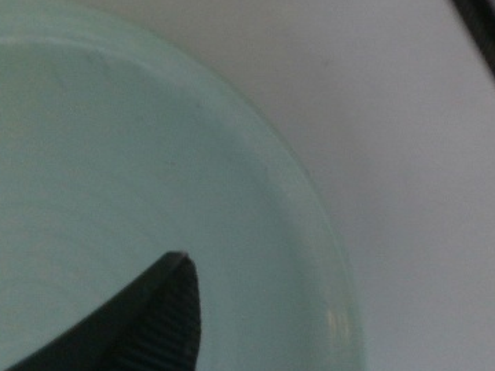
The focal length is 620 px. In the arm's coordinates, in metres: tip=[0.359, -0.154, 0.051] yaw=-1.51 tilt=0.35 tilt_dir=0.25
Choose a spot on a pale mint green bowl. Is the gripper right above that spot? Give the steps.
Pale mint green bowl: pixel (88, 160)
Going straight down, the gripper lands at: (364, 254)
Gap right in the picture ~ -0.075 m
Gap up in the picture ~ 0.025 m
Picture right, in the arm's axes = (cos(yaw), sin(yaw)) = (cos(-1.51), sin(-1.51)) = (0.061, -0.998)
Picture up, in the arm's axes = (-sin(yaw), cos(yaw)) = (0.998, 0.061)
Move = gap right * picture right + gap up * picture up = -0.075 * (0.061, -0.998) + 0.025 * (0.998, 0.061) = (0.020, 0.076) m
Target = tip + move = (0.359, -0.154) + (0.020, 0.076) = (0.379, -0.078) m
Length of the move = sqrt(0.020**2 + 0.076**2) = 0.079 m
Lined up (within 0.02 m)? 0.079 >= 0.02, so no
